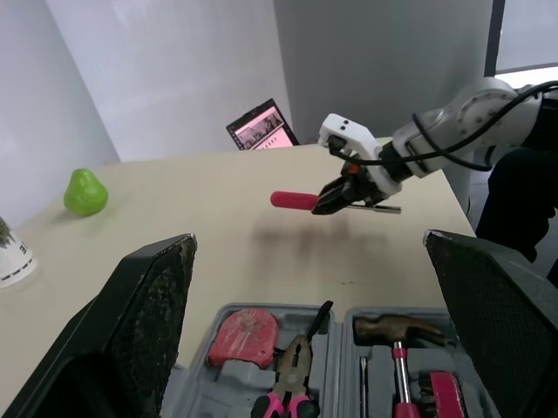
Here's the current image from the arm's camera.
### What is the depth value of the spot at (328, 131)? Round it. Use a full sentence.
The range from the camera to the spot at (328, 131) is 14 in.

### I'd like the distance from the camera to the spot at (442, 388). Round it. Use a full sentence.
Judging by eye, the spot at (442, 388) is 10 in from the camera.

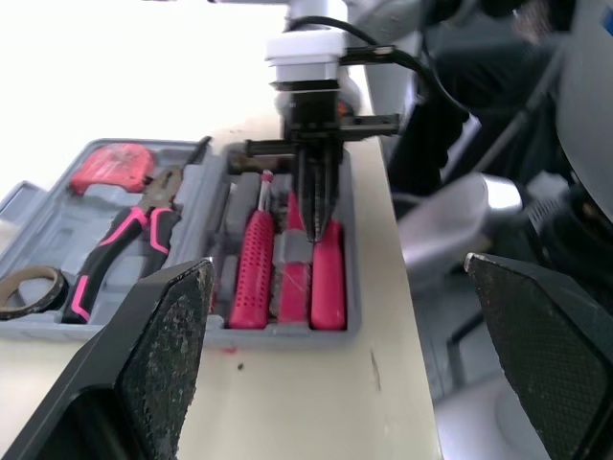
### What is the depth value of the spot at (206, 238)? Round it. Use a full sentence.
The range from the camera to the spot at (206, 238) is 11 in.

### I'd like the distance from the camera to the spot at (325, 355). Round it. Use a full sentence.
Judging by eye, the spot at (325, 355) is 9 in from the camera.

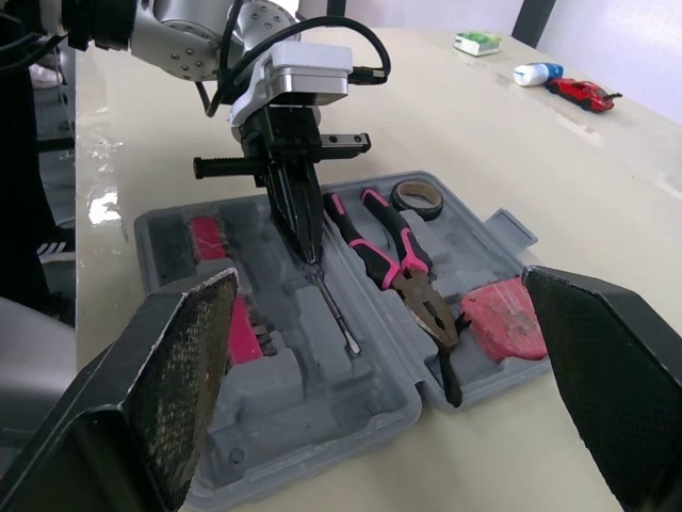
### What is the depth value of the spot at (312, 281)? Round it. Use a full sentence.
The range from the camera to the spot at (312, 281) is 11 in.

### I'd like the distance from the camera to the spot at (295, 398). Round it. Use a full sentence.
Judging by eye, the spot at (295, 398) is 8 in from the camera.

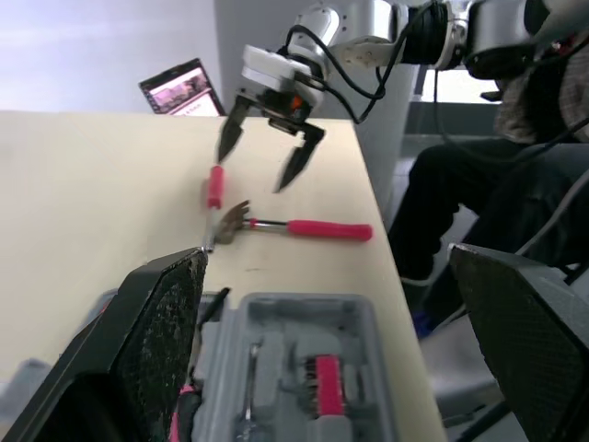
### What is the depth value of the spot at (329, 16)? Round it. Use a full sentence.
The range from the camera to the spot at (329, 16) is 14 in.

### I'd like the distance from the camera to the spot at (337, 378). Round it. Use a full sentence.
Judging by eye, the spot at (337, 378) is 10 in from the camera.

